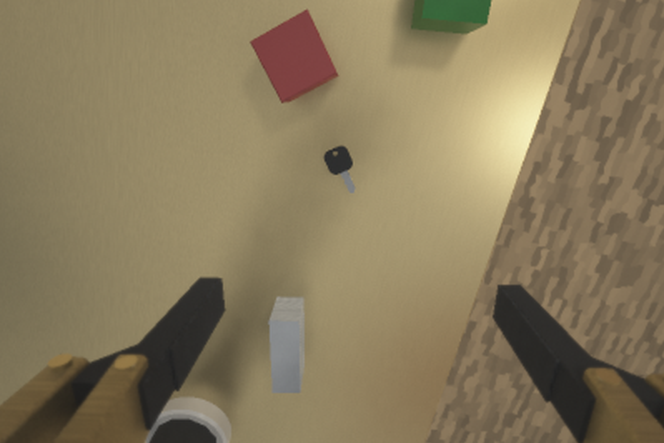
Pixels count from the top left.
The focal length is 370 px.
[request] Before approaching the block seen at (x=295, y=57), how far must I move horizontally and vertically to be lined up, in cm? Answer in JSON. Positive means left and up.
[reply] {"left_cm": 4.2, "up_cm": 9.1}
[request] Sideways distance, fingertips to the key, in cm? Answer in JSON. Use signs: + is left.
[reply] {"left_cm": 1.2}
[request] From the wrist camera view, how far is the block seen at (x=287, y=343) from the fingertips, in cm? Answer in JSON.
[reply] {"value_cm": 23.2}
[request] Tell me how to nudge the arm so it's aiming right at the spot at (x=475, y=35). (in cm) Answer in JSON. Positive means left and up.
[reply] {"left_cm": -9.5, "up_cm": 11.1}
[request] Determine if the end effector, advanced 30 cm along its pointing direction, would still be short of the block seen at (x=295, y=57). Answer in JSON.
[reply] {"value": false}
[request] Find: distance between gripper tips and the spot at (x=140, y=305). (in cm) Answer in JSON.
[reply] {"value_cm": 32.6}
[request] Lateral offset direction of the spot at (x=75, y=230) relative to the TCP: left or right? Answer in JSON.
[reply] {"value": "left"}
